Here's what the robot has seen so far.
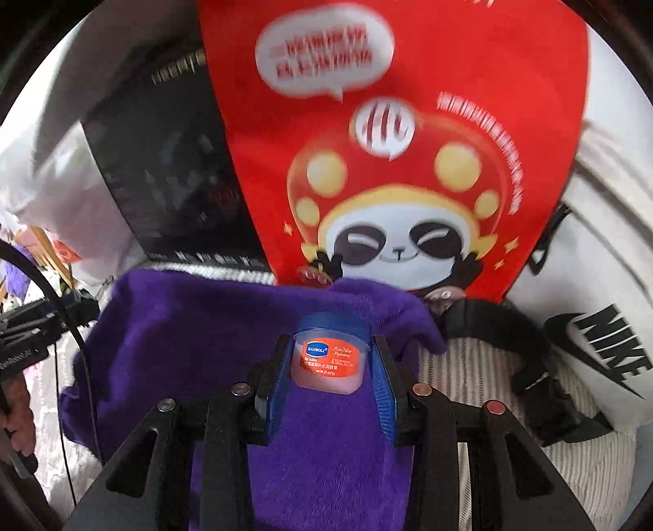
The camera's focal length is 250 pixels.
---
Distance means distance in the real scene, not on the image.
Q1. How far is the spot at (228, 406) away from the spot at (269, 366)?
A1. 2.6 cm

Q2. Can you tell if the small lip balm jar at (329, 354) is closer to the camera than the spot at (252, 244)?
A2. yes

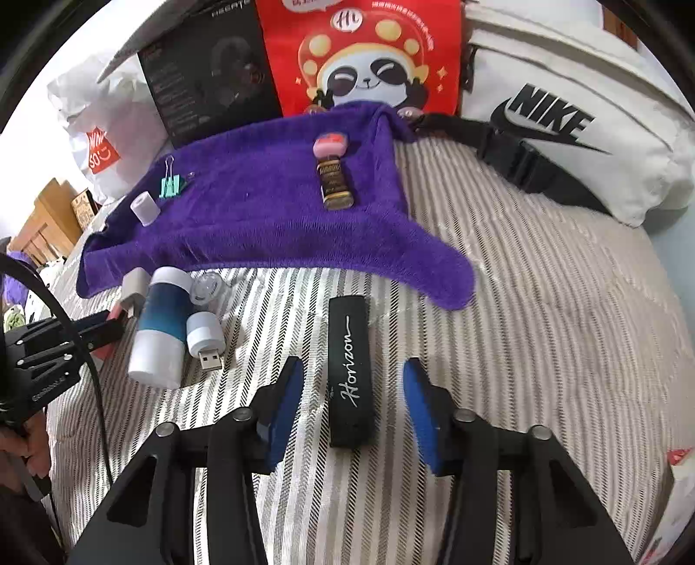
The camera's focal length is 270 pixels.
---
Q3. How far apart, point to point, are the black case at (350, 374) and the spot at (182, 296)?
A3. 11.6 cm

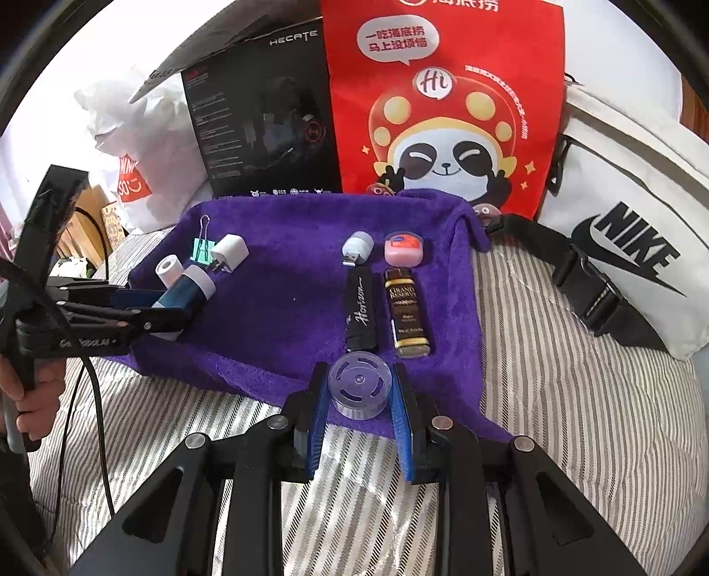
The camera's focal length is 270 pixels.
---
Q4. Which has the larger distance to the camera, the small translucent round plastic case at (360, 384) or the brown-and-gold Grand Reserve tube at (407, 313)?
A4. the brown-and-gold Grand Reserve tube

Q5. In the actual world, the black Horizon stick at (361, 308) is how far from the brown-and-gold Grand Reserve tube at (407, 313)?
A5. 3.2 cm

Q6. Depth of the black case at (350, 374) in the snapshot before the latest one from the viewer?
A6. 12.2 cm

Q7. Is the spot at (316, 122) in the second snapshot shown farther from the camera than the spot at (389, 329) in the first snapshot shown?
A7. yes

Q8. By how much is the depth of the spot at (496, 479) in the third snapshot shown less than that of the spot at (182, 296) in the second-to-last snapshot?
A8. 8.5 cm

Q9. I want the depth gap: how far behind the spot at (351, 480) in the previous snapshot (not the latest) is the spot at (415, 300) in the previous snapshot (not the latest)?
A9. 4.9 cm

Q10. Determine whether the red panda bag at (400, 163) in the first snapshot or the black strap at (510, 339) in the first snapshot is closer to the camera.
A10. the red panda bag

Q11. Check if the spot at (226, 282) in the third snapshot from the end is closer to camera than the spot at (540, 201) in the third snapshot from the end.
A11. no

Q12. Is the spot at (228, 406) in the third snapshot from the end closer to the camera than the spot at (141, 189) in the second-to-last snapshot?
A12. yes

